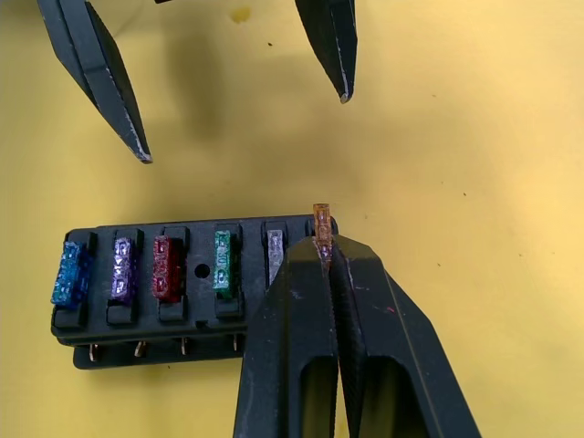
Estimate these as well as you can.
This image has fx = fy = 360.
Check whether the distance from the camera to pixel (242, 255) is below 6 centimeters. No
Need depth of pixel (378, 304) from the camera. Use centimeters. 6.8 centimeters
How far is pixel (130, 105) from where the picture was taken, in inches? 4.6 inches
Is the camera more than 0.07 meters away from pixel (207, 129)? Yes
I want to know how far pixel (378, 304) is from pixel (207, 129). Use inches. 4.8 inches
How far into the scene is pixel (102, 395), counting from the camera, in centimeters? 12.0 centimeters
